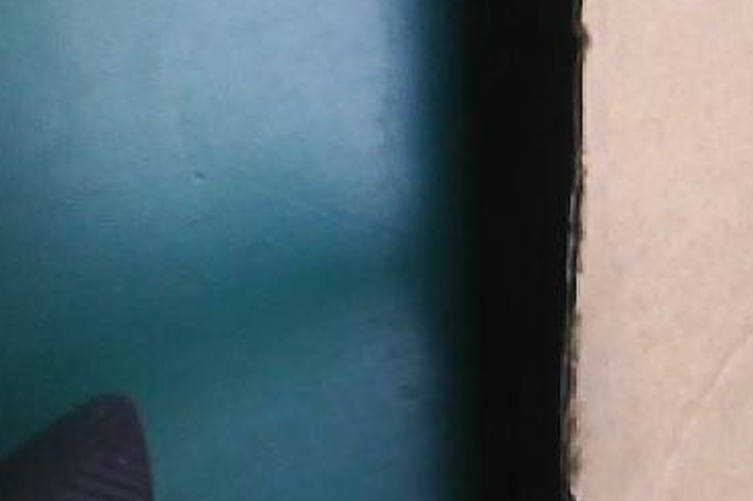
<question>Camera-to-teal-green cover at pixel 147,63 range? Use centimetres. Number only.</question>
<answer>13.6</answer>
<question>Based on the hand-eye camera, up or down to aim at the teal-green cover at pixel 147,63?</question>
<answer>up</answer>
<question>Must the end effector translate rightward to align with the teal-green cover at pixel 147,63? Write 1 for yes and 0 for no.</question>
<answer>0</answer>
